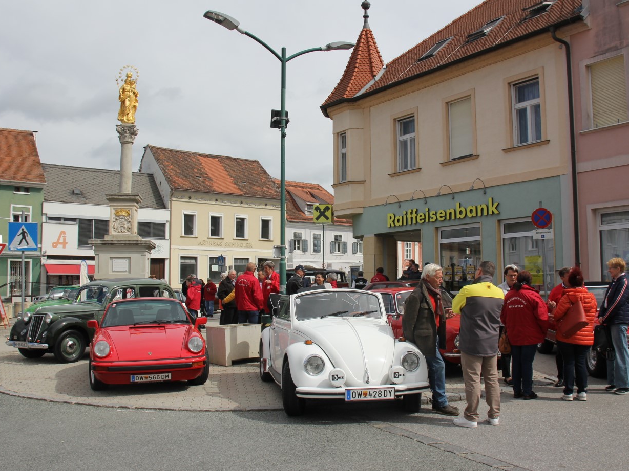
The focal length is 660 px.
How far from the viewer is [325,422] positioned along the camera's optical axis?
7.29 metres

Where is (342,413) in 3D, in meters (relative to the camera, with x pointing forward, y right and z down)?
(7.74, 0.33, 2.11)

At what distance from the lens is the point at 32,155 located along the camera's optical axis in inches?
1979

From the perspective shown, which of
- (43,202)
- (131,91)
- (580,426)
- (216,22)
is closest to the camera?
(580,426)

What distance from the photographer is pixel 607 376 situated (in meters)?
9.84

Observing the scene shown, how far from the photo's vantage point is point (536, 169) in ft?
55.0

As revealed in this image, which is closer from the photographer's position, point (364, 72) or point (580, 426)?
point (580, 426)

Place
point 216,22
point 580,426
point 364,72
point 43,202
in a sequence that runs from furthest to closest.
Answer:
point 43,202 → point 364,72 → point 216,22 → point 580,426

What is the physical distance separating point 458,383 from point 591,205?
7.99 m

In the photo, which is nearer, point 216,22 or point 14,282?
point 216,22

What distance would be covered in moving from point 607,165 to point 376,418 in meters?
10.6

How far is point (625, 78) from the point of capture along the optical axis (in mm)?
15065

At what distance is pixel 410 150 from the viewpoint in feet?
68.6

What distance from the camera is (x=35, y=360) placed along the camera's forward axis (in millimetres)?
13320

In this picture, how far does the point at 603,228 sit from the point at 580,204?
0.79 m

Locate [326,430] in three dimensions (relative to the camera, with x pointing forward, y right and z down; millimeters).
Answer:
(6884, 123, 2051)

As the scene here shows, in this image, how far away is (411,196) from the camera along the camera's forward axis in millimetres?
20380

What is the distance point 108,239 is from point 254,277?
1561 cm

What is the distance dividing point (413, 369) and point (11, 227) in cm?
1526

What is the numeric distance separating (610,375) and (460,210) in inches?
400

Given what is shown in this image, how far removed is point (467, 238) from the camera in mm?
18801

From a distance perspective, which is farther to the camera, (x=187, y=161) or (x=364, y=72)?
(x=187, y=161)

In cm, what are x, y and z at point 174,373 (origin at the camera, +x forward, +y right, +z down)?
(922, -196, 193)
